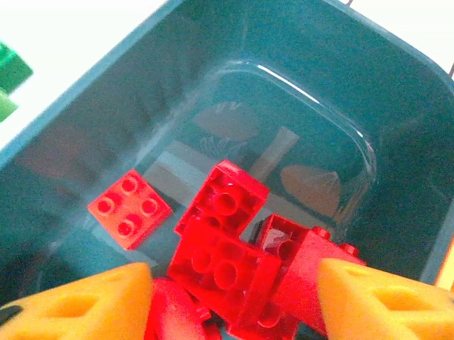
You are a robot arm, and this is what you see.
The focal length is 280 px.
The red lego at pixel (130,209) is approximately 0.032 metres in width.
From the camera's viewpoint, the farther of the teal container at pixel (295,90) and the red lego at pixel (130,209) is the teal container.
